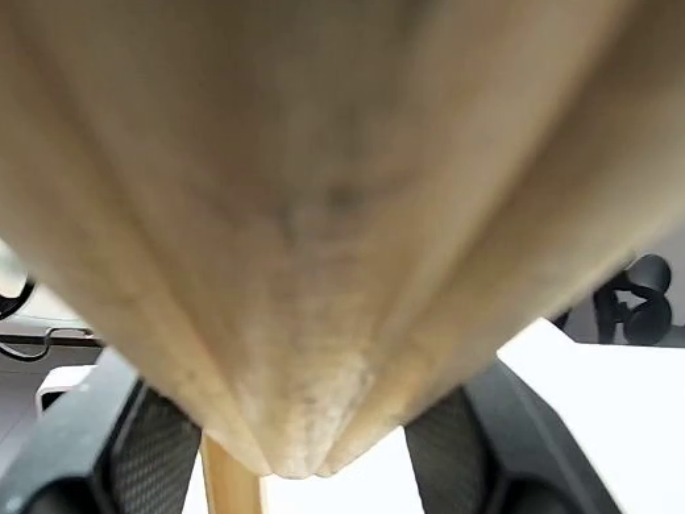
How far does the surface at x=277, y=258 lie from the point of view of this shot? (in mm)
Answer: 49 millimeters
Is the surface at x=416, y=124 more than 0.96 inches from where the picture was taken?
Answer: Yes
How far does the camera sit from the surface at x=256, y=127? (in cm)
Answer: 4.1 centimeters
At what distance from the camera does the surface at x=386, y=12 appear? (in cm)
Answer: 3.8 centimeters
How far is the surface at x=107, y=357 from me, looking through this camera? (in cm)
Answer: 6.6 centimeters
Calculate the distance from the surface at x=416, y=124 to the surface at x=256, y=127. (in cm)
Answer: 1.7 centimeters
